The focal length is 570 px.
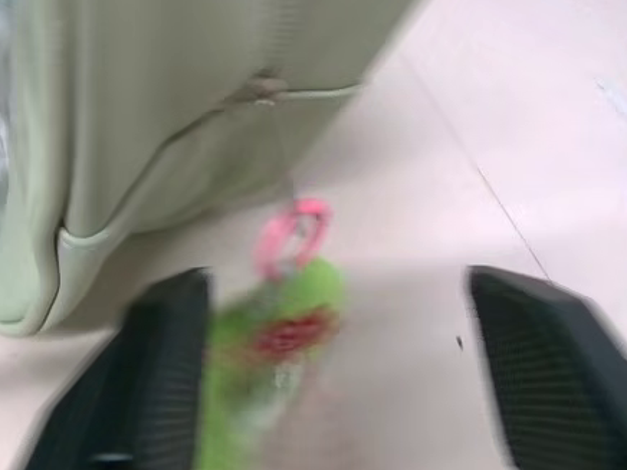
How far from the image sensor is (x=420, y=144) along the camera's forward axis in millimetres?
265

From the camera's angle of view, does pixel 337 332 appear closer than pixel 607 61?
Yes

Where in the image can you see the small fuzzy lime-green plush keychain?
(263, 371)

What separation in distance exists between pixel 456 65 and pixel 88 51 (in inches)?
10.00

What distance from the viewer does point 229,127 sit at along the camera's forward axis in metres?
0.129

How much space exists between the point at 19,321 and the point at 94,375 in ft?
0.344

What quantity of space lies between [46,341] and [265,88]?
0.326ft

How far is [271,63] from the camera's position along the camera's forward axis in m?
0.113

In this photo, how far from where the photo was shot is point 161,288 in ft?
0.291

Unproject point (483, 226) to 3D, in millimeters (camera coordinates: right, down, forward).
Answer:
(76, -4, 257)

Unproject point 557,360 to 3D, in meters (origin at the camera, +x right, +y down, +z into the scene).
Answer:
(0.031, 0.016, 0.075)

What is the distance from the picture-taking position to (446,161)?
10.50 inches

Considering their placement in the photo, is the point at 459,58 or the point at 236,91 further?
the point at 459,58

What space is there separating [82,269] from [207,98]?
0.171ft

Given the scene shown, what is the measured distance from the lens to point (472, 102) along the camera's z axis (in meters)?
0.294

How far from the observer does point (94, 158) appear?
0.327 ft

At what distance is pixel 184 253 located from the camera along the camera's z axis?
192 millimetres

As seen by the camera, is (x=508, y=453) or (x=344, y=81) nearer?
(x=508, y=453)
